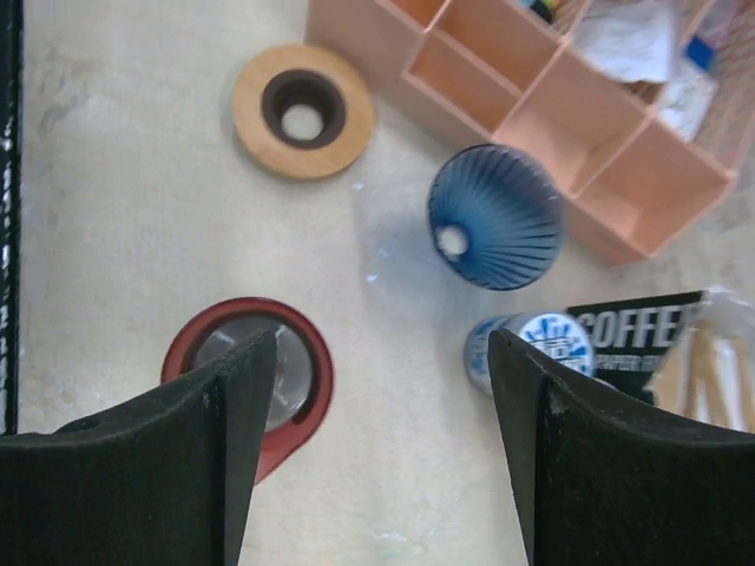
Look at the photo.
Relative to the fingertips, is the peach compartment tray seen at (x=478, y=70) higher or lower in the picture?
higher

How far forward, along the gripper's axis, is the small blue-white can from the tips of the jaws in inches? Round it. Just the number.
3

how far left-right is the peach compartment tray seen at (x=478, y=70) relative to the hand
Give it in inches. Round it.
right 3

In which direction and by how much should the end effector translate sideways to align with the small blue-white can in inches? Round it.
right 5

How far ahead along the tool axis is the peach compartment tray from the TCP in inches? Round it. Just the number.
10

